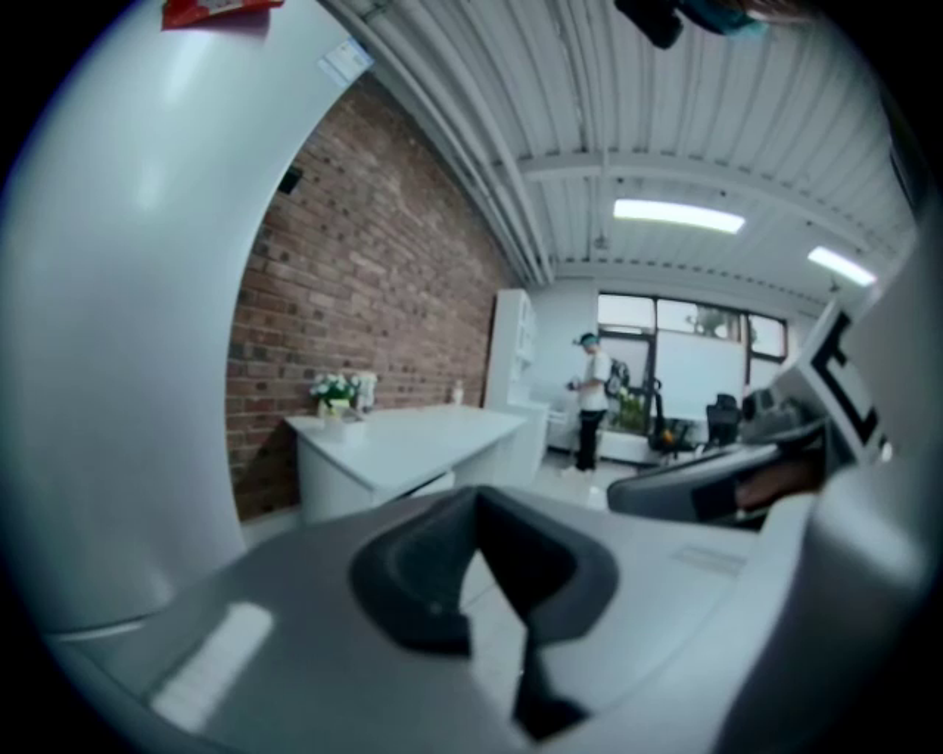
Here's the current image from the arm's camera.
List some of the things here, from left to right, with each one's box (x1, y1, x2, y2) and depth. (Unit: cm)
white table: [287, 405, 530, 523], 59.3 cm
white flower bouquet: [309, 373, 360, 415], 77.7 cm
white cabinet: [485, 289, 550, 486], 208.5 cm
green potted plant: [613, 387, 645, 434], 280.4 cm
black office chair: [648, 378, 695, 459], 200.6 cm

